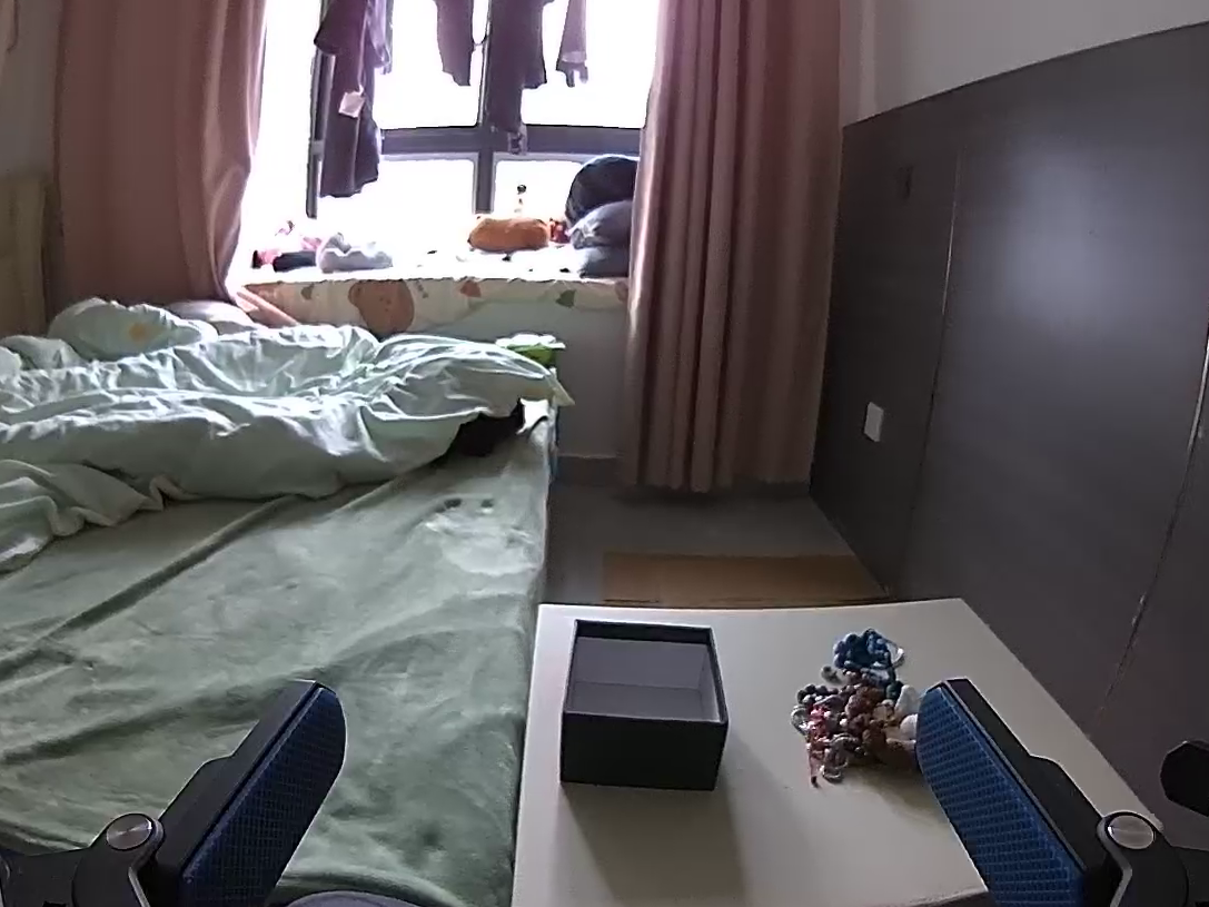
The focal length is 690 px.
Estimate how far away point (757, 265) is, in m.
1.866
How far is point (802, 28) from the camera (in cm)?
161.8
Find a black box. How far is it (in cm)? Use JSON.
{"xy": [642, 717], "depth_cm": 40.2}
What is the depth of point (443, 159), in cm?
267.0
